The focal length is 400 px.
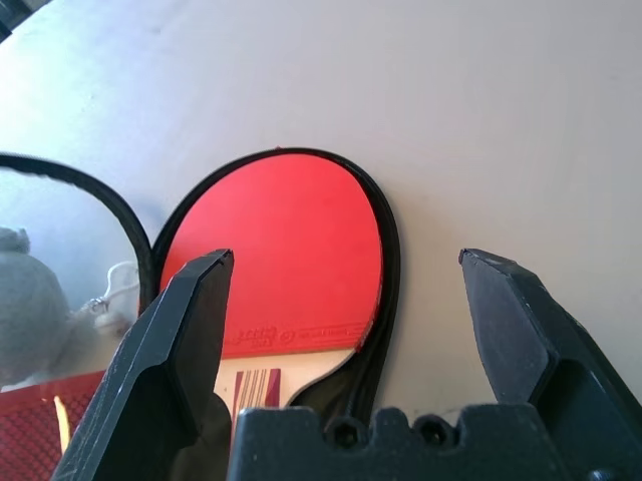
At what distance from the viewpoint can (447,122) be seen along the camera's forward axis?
28.1cm

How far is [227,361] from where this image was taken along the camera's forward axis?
0.734 feet

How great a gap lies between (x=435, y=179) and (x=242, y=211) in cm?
13.4

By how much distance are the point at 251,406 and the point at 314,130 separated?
0.210 m

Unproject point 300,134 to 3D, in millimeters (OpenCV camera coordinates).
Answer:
(-12, -85, 318)

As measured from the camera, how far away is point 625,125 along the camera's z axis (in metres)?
0.239

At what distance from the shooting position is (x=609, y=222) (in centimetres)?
21.1

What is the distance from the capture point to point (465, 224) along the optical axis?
0.236 m

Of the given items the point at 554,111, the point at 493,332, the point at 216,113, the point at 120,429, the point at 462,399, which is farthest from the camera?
the point at 216,113

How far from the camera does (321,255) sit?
9.57 inches

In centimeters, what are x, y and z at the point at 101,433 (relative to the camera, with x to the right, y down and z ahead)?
(-3.6, 3.2, 6.5)

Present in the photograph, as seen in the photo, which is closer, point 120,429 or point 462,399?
point 120,429

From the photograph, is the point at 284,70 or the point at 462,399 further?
the point at 284,70

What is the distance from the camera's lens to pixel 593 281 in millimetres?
198

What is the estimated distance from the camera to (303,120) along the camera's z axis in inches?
12.83

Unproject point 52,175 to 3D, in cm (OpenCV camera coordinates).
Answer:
(-19.4, -4.8, 28.9)

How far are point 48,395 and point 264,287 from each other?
0.447ft

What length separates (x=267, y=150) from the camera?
12.61 inches

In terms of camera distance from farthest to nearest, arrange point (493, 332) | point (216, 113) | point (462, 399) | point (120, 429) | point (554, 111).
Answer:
point (216, 113), point (554, 111), point (462, 399), point (493, 332), point (120, 429)

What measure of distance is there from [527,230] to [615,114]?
104mm

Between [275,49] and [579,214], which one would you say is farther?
[275,49]

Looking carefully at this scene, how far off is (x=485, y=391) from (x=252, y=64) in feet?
1.155

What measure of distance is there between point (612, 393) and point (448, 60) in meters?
0.306
